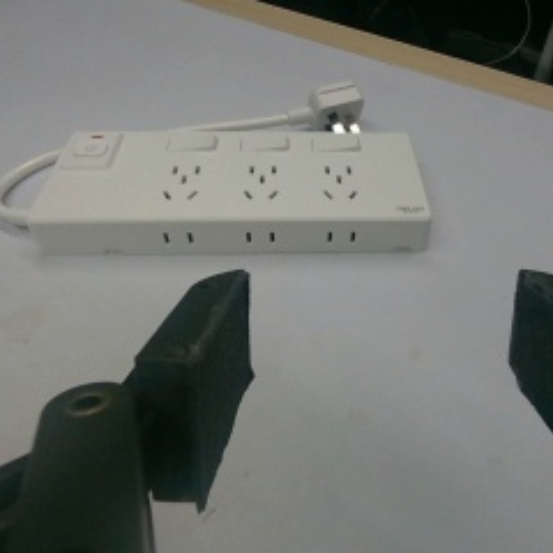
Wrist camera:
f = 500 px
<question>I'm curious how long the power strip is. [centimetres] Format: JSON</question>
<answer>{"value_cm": 21.0}</answer>
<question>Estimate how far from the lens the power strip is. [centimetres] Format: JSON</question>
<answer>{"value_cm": 27.4}</answer>
